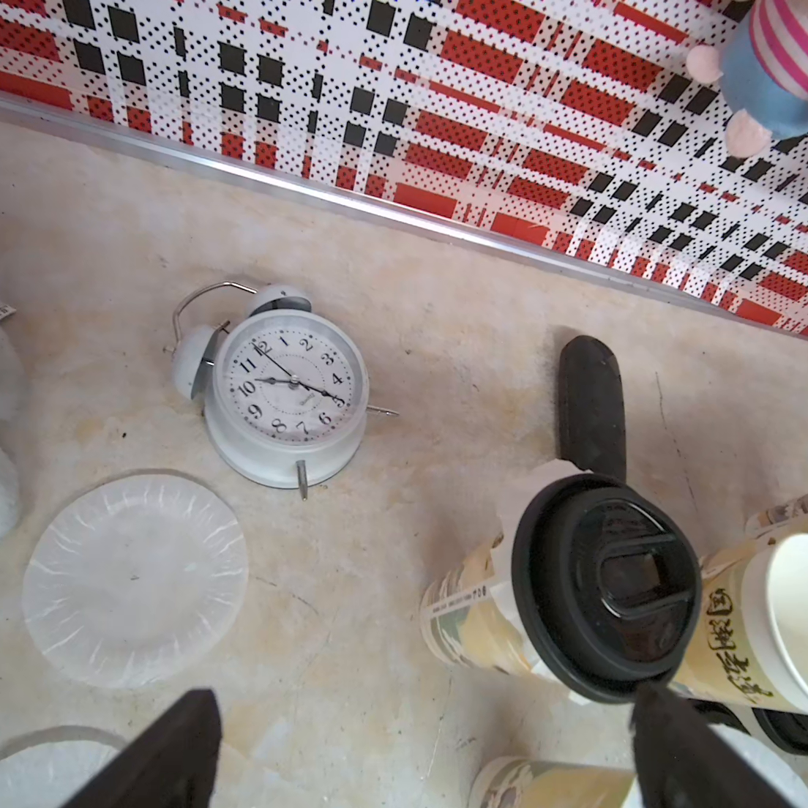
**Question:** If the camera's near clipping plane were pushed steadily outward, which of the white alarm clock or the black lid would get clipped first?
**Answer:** the black lid

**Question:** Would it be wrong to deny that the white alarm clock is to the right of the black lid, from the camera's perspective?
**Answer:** no

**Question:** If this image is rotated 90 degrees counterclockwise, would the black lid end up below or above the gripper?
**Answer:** above

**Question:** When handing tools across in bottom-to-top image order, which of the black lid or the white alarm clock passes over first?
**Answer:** the black lid

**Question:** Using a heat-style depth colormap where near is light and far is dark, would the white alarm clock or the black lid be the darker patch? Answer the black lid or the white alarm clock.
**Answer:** the white alarm clock

